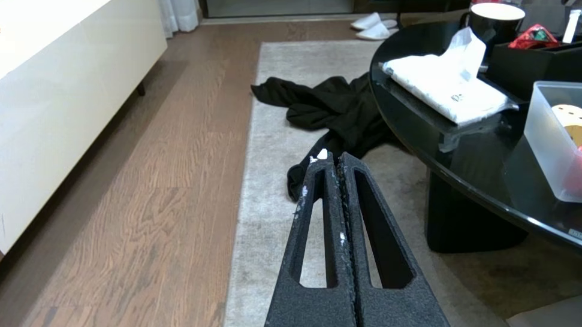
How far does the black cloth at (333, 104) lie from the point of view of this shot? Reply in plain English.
Roughly 1.42 meters.
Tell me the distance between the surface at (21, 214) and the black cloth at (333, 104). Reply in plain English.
I get 0.97 meters.
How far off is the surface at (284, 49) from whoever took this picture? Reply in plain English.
It's roughly 2.02 meters from the lens.
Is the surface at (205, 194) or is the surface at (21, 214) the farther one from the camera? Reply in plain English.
The surface at (205, 194) is further.
